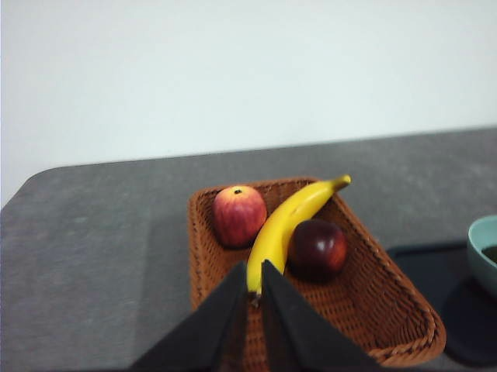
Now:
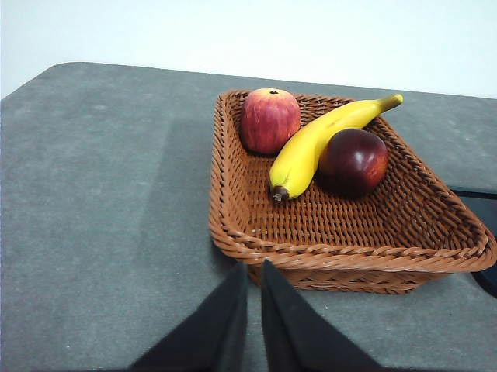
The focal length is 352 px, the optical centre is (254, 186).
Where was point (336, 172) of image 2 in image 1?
[303, 263]
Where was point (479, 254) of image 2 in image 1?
[429, 343]
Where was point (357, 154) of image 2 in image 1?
[319, 245]
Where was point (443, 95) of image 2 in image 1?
[395, 138]
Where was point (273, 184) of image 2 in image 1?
[249, 289]
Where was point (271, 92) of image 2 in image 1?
[235, 192]
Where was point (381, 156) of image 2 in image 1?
[340, 242]
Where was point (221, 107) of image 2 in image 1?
[193, 214]
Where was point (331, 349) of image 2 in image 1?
on the gripper
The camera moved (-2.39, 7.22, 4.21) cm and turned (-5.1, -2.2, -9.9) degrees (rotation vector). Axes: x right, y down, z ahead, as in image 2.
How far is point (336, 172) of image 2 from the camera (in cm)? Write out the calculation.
Same point in image 1: (303, 263)
Lens distortion: small
Corrected for the turn = (303, 263) rotated by (5.1, 2.2, 9.9) degrees = (305, 239)
Disparity in y = 239 - 172 = 67 px
Pixels from centre = 239 - 186 = 53 px
Depth = (focal length × move down - pixels from centre × move ahead) / disparity = (352 × 7.22 - 53 × 4.21) / 67 = (2541.44 - 223.13) / 67 = 2318.31 / 67 = 34.6 cm
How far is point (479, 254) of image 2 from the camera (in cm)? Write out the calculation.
Same point in image 1: (429, 343)
Lens distortion: small
Corrected for the turn = (429, 343) rotated by (5.1, 2.2, 9.9) degrees = (412, 337)
Disparity in y = 337 - 254 = 83 px
Pixels from centre = 337 - 186 = 151 px
Depth = (focal length × move down - pixels from centre × move ahead) / disparity = (352 × 7.22 - 151 × 4.21) / 83 = (2541.44 - 635.71) / 83 = 1905.73 / 83 = 23.0 cm
